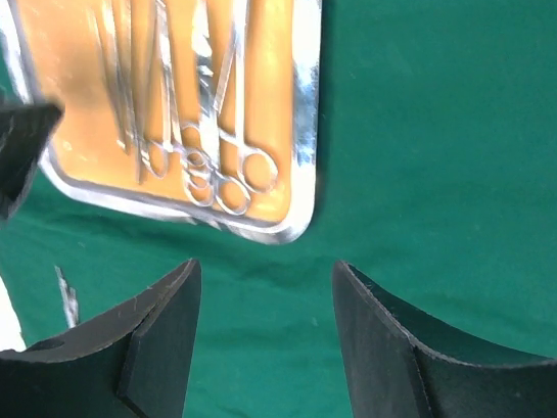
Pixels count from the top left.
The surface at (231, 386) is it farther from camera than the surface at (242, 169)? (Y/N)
Y.
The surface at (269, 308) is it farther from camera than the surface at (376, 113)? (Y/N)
Y.
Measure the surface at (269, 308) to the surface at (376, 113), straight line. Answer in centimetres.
16.9
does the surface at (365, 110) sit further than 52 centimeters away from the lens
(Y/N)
N.
